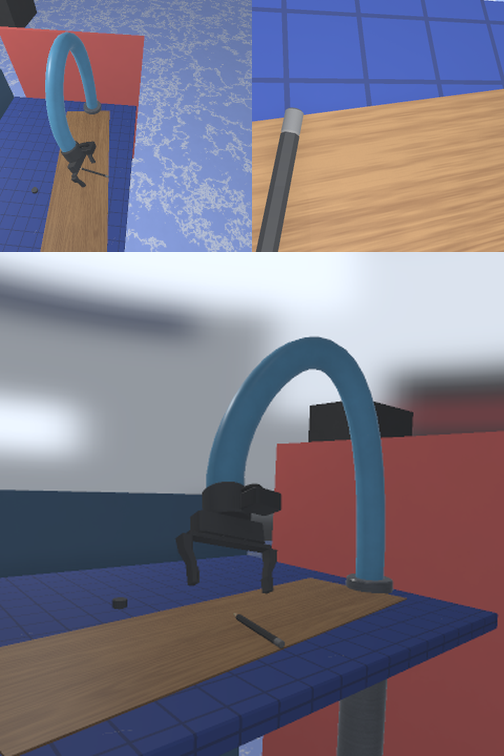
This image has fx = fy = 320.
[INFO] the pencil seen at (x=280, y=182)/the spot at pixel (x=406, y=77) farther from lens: the spot at pixel (x=406, y=77)
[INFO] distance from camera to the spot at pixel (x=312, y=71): 177 mm
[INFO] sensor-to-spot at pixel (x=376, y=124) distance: 176 mm
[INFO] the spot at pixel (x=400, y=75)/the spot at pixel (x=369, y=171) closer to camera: the spot at pixel (x=369, y=171)
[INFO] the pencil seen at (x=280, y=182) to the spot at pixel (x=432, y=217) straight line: 80 mm
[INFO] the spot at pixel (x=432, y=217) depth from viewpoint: 168 mm
